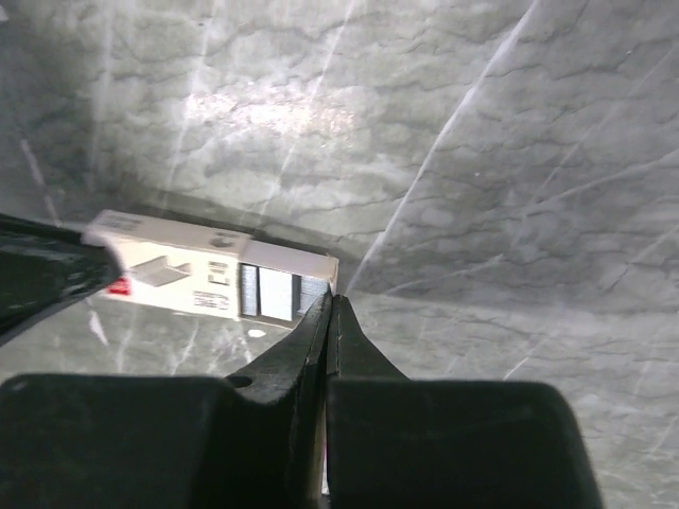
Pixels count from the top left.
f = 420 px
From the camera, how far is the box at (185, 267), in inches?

approx. 5.7 inches

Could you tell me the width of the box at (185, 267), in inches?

approx. 1.3 inches

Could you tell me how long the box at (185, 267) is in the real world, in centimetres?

approx. 7.4 centimetres

